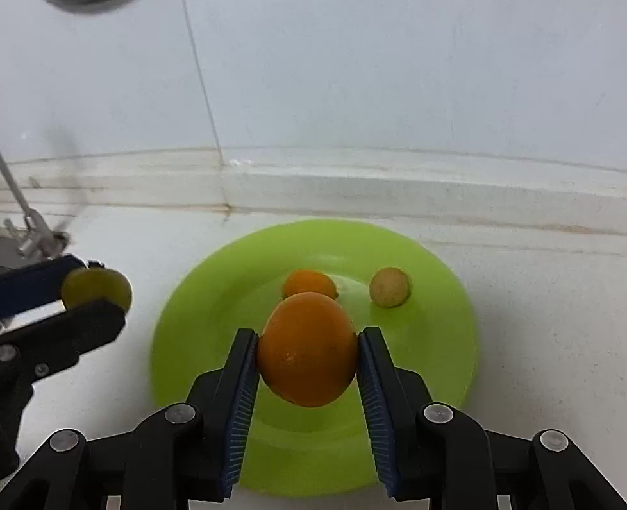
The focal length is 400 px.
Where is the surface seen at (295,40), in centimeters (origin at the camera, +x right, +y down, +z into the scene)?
(-1.3, -16.4, 27.1)

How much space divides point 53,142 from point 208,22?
27.6cm

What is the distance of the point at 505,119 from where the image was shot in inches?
10.92

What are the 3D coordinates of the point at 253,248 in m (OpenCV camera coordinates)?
(-0.049, -0.005, 0.318)

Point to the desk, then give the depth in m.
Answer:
(622, 368), 0.212 m

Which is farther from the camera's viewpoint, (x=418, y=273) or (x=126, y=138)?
(x=126, y=138)

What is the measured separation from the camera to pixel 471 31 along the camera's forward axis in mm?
236

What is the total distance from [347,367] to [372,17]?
0.25 m

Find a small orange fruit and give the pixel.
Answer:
(308, 283)

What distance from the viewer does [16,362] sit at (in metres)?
0.09

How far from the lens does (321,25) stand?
0.849ft

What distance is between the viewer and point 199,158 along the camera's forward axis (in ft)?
1.22

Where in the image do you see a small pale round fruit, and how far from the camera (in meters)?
(390, 285), 0.264 meters

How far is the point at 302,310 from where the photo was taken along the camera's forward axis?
0.365 feet

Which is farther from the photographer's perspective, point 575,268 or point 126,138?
point 126,138

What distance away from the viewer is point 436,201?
332 millimetres

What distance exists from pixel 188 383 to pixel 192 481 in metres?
0.19

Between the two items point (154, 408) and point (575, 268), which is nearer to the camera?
point (154, 408)

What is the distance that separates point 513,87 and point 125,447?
12.52 inches

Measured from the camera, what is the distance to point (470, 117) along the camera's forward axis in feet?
0.94
